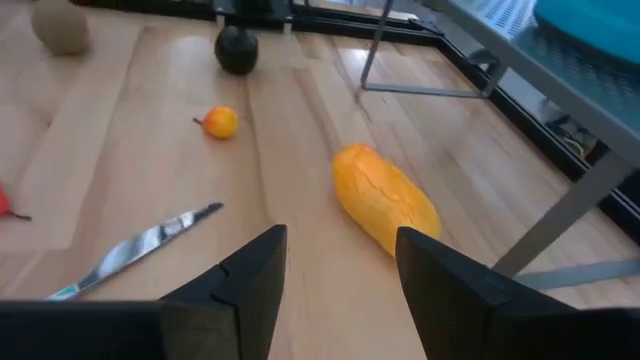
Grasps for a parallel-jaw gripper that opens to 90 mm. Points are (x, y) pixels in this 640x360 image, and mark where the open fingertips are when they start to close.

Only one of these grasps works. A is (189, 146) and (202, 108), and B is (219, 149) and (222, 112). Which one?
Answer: B

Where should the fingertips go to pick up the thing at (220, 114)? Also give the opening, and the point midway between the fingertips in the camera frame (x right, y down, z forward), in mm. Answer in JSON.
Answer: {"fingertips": [[187, 117], [251, 142]], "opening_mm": 72, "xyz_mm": [-98, -53, 326]}

